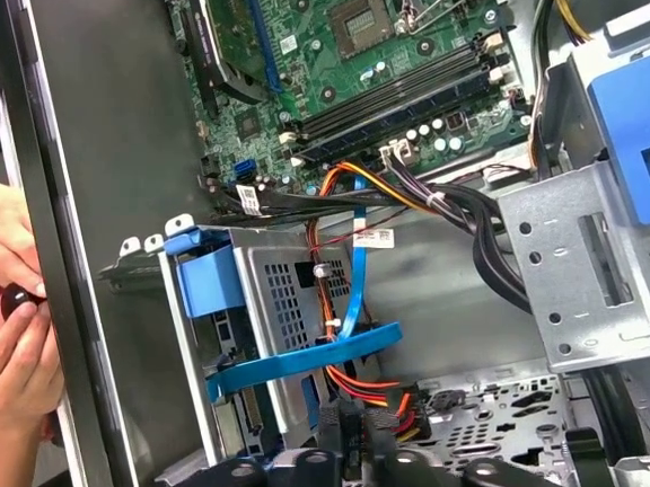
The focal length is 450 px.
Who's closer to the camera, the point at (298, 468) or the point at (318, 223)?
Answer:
the point at (298, 468)
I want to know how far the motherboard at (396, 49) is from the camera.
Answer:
31.4 cm
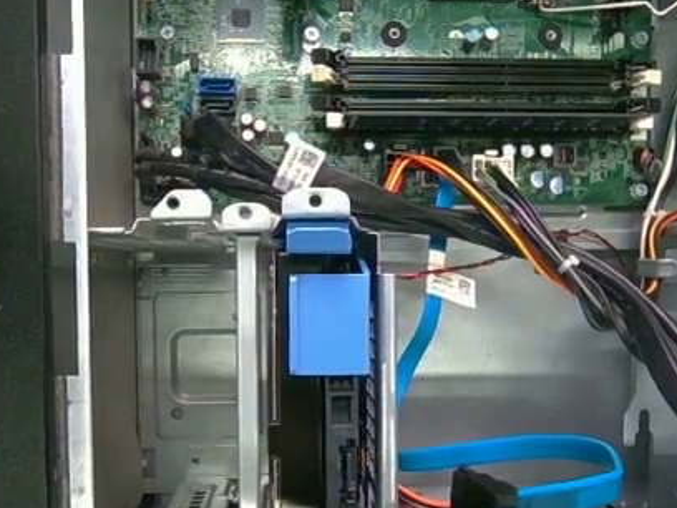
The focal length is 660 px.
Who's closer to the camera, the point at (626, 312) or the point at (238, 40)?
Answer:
the point at (626, 312)
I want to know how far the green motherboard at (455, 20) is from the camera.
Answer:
32.0 cm
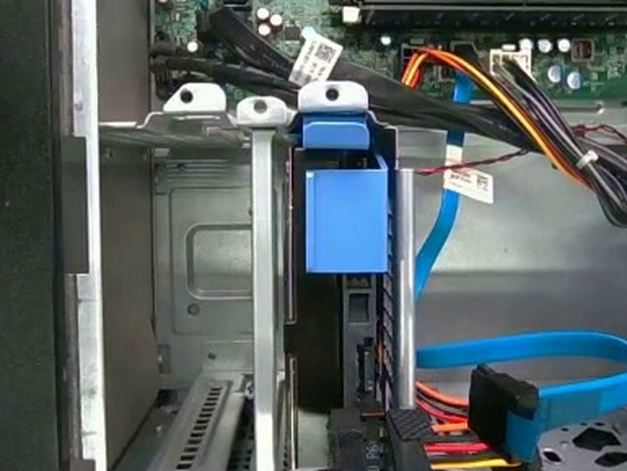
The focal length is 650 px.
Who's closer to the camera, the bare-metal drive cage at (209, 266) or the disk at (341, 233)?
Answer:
the disk
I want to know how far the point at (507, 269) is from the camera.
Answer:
32.9 cm
